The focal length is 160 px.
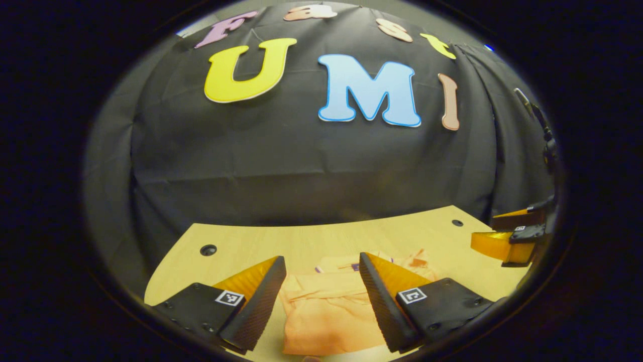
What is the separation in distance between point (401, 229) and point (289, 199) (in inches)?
16.28

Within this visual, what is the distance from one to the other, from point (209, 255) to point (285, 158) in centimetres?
42.6

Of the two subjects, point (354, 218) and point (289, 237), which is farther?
point (354, 218)

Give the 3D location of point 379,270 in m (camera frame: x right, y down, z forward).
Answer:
(0.044, 0.075, 0.101)

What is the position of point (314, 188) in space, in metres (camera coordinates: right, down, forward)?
(-0.024, 0.018, 0.547)

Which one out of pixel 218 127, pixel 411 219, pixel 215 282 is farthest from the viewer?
pixel 411 219

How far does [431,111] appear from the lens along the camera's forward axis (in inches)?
18.86

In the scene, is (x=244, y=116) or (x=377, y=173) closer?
(x=244, y=116)

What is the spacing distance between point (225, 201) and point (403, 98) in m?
0.79

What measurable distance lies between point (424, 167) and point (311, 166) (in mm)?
454

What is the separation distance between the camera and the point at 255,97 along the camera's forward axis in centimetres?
43.7

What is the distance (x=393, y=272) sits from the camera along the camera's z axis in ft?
0.31

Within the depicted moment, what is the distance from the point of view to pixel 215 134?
17.58 inches

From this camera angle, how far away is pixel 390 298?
0.06m

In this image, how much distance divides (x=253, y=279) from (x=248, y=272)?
0.041 feet

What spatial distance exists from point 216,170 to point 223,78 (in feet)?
1.33

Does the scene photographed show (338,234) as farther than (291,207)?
No

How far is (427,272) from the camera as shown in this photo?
0.26 m

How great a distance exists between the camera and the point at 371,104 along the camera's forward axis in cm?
47.2

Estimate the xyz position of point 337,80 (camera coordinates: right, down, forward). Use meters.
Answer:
(0.057, -0.404, 0.443)

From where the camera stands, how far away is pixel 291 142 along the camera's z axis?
49.7 cm

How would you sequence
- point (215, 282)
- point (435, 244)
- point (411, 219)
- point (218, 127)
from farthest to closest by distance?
point (411, 219)
point (218, 127)
point (435, 244)
point (215, 282)

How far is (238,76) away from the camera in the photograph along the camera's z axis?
397mm
